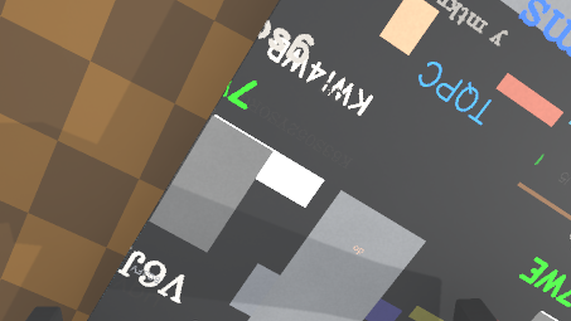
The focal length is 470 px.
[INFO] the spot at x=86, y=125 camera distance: 12.6 centimetres
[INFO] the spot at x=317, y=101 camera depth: 11.4 centimetres
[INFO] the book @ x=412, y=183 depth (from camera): 12.2 centimetres
